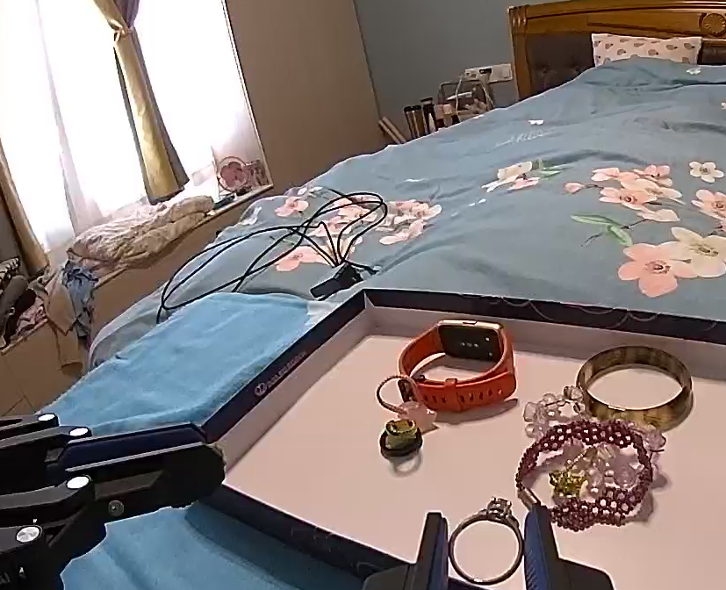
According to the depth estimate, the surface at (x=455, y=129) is 1.59 metres from the camera.
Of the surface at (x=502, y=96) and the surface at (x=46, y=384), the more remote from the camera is the surface at (x=502, y=96).
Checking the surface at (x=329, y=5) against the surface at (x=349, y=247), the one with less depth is the surface at (x=349, y=247).
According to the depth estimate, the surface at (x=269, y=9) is 2.41 metres from the camera.
